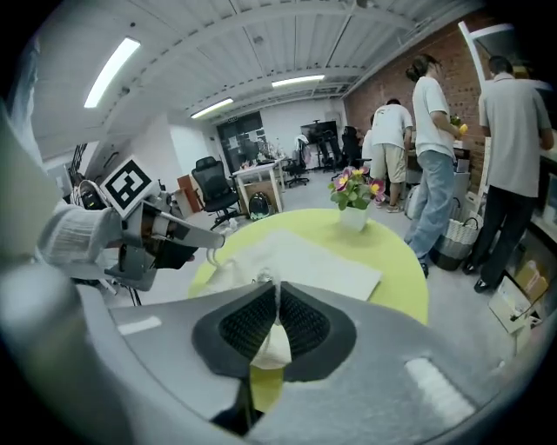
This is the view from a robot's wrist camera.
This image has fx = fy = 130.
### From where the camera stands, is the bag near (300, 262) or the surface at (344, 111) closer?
bag near (300, 262)

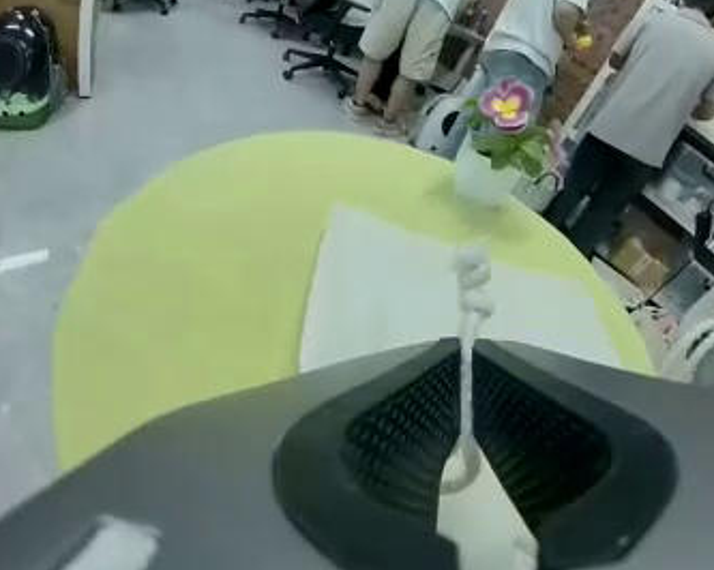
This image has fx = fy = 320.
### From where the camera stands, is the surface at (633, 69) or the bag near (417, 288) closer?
bag near (417, 288)

